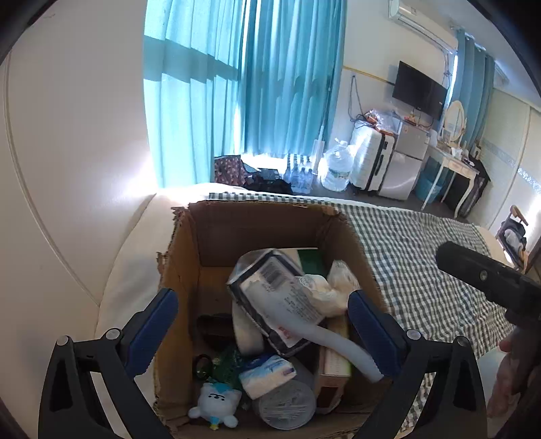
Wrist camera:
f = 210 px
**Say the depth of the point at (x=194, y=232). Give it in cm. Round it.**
28 centimetres.

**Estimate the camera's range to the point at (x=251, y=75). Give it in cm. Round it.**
Depth: 149 centimetres.

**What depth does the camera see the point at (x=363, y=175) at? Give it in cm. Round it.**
The camera is 166 centimetres from the point at (x=363, y=175).

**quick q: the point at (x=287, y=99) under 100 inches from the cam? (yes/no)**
Yes.

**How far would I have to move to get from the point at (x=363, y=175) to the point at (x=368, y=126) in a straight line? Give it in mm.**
452 millimetres

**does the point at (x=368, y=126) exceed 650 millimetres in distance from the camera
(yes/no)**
Yes.

